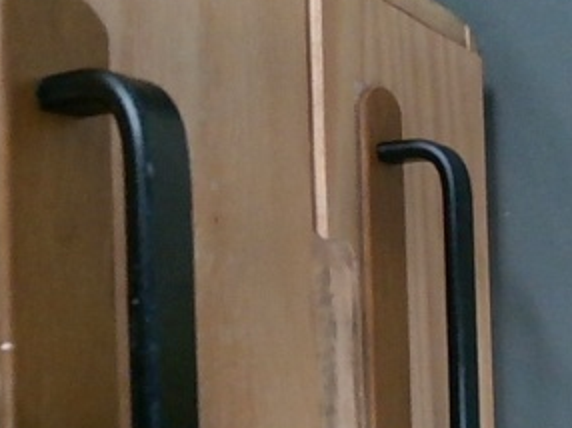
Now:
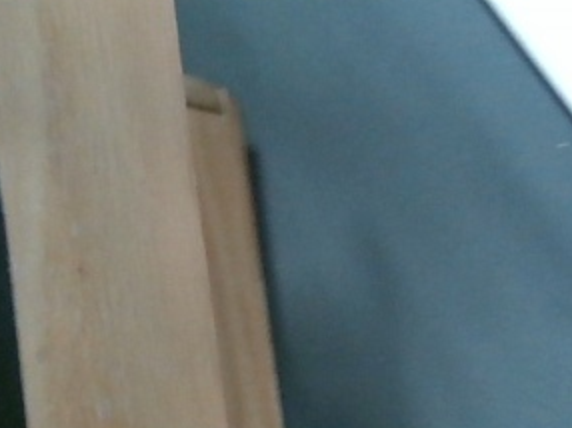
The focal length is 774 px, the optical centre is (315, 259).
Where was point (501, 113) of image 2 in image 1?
out of view
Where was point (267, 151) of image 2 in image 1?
[511, 91]
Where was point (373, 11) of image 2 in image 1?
out of view
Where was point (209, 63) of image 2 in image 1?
out of view
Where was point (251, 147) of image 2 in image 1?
[493, 85]
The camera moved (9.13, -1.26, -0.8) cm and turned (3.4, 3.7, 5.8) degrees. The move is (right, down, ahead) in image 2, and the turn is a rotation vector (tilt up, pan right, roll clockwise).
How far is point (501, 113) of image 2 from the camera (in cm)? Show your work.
Same point in image 1: out of view, so can't triangulate
Depth ≈ 34.7 cm
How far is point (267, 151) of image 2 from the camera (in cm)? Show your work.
Same point in image 1: (511, 91)
Lens distortion: small
Without the rotation = (511, 91) rotated by (-3.4, -3.7, -5.8) degrees = (442, 124)
Parallax in x = 442 - 267 = 175 px
Pixels from centre = 442 - 315 = 127 px
Depth = (focal length · move right - pixels from centre · move ahead) / parallax = (774 · 9.13 - 127 · (-0.8)) / 175 = (7066.62 - (-101.6)) / 175 = 7168.22 / 175 = 41.0 cm
